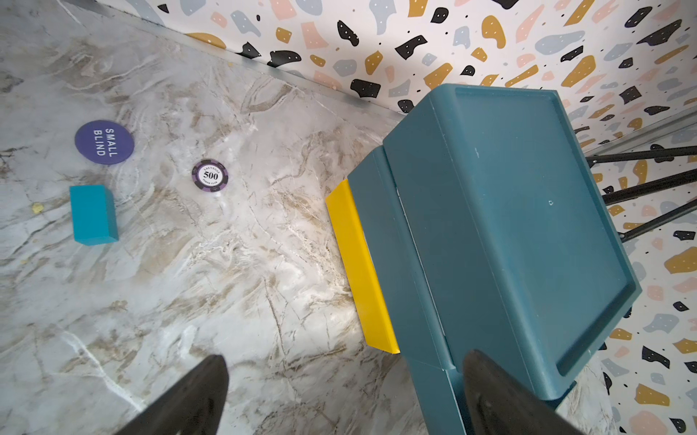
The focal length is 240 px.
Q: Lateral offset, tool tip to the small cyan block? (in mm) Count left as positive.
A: 235
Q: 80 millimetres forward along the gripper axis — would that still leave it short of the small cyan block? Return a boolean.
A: true
